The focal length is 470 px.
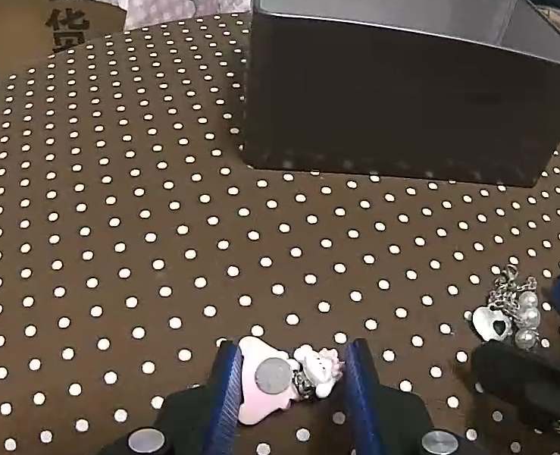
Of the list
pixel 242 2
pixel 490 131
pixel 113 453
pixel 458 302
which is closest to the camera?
pixel 113 453

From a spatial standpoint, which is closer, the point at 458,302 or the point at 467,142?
the point at 458,302

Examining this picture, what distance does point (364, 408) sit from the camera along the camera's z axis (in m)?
0.092

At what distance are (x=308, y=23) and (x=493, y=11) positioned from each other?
149 mm

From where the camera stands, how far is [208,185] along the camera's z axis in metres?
0.185

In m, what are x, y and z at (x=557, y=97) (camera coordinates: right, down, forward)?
(0.115, -0.055, 0.165)

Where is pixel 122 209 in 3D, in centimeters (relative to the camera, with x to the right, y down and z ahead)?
(-6.0, -0.7, 17.3)

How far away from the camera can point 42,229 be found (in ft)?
0.533

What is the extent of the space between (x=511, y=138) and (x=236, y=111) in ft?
0.418

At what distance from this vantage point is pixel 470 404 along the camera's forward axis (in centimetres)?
13.3

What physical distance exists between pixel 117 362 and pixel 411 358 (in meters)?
0.093

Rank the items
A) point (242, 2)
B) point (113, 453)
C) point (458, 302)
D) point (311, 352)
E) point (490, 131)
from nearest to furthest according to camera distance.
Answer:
point (113, 453) → point (311, 352) → point (458, 302) → point (490, 131) → point (242, 2)

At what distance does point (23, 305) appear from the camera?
141mm

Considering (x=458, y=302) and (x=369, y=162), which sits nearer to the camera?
(x=458, y=302)

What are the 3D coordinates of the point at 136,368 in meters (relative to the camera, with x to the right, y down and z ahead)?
(-0.043, 0.042, 0.132)

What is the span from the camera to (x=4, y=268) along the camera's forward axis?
0.488 ft

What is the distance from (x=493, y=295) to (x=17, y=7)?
988 mm

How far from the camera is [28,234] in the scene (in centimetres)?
16.0

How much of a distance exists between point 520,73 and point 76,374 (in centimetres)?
18.8

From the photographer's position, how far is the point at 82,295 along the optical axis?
147mm

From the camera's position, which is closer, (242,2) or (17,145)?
(17,145)

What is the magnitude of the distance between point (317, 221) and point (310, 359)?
63 millimetres

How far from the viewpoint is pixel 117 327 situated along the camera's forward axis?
14.0 centimetres
